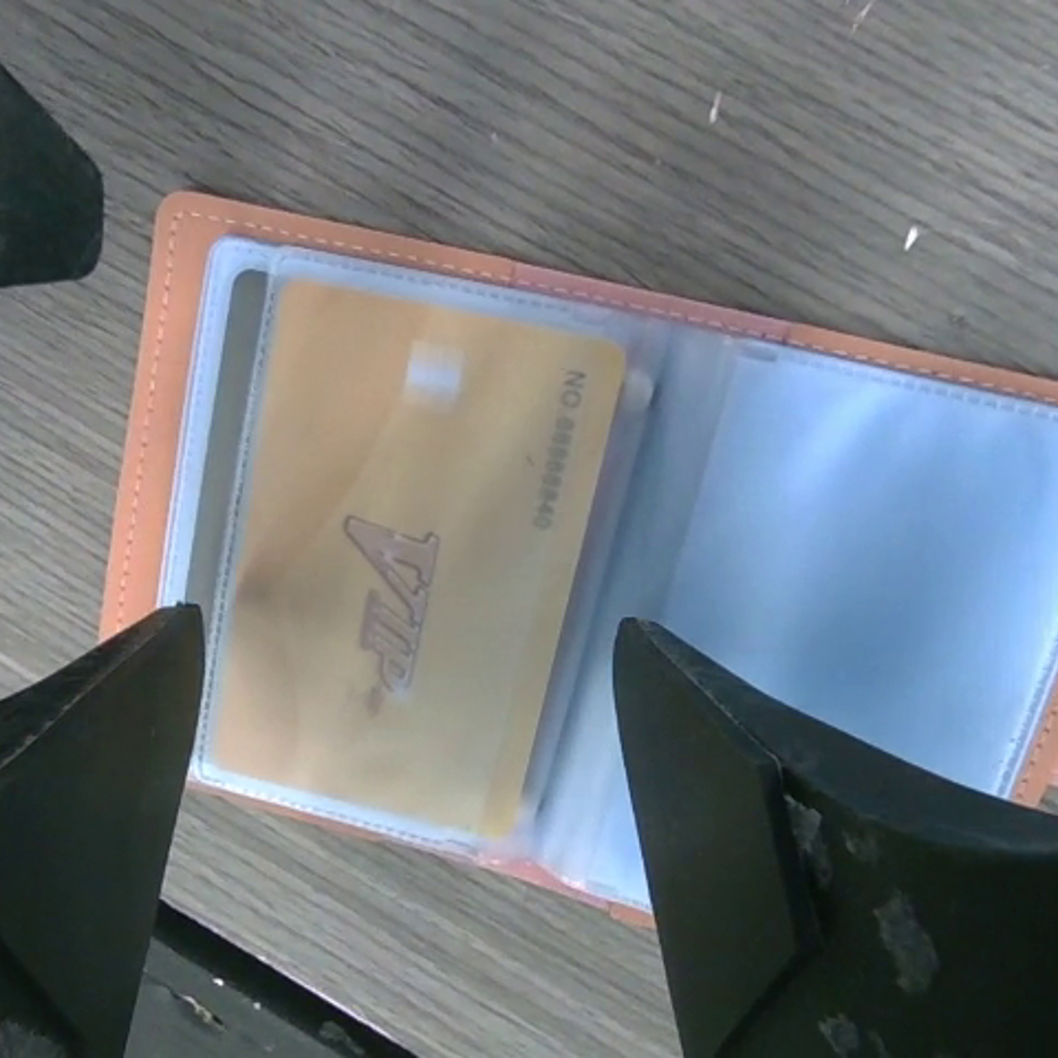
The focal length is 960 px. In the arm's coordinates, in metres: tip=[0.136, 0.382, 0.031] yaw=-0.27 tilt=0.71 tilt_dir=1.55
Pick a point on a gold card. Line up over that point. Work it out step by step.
Gold card: pixel (435, 417)
Where the gripper would land: (409, 625)
Offset right in the picture ≈ 0.005 m
Offset up in the picture ≈ 0.035 m
Picture right, in the arm's axes = (cos(yaw), sin(yaw)) = (cos(-0.27), sin(-0.27)) = (0.964, -0.267)
Picture up, in the arm's axes = (-sin(yaw), cos(yaw)) = (0.267, 0.964)
Move = offset right × picture right + offset up × picture up = 0.005 × (0.964, -0.267) + 0.035 × (0.267, 0.964) = (0.014, 0.032) m
New position = tip + move = (0.136, 0.382) + (0.014, 0.032) = (0.150, 0.414) m
Distance to move = √(0.014² + 0.032²) = 0.035 m
Lined up to begin with (within 0.02 m)? 0.035 ≥ 0.02, so no
